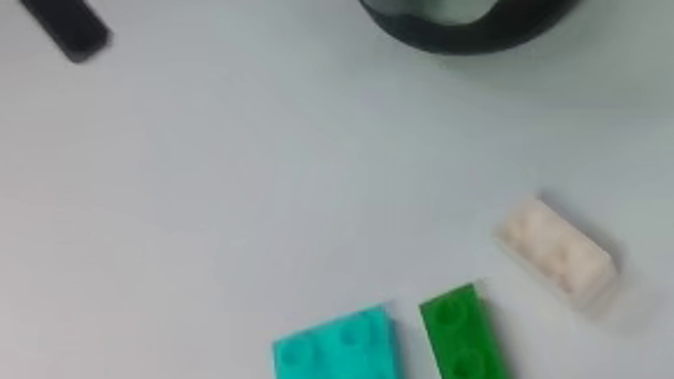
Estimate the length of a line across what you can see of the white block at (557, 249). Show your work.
True size ≈ 1.6 cm
Opposite edges: (537, 276), (576, 227)
Apparent size = √((576 − 537)² + (276 − 227)²) = 63 px
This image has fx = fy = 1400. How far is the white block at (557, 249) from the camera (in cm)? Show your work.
Depth = focal length × true size / apparent size = 1400 × 1.6 / 63 = 35.6 cm
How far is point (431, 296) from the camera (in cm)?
38.0
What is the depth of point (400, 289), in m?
0.384
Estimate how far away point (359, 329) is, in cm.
37.1
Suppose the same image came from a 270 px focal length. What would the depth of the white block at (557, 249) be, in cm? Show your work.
Depth = focal length × true size / apparent size = 270 × 1.6 / 63 = 6.9 cm
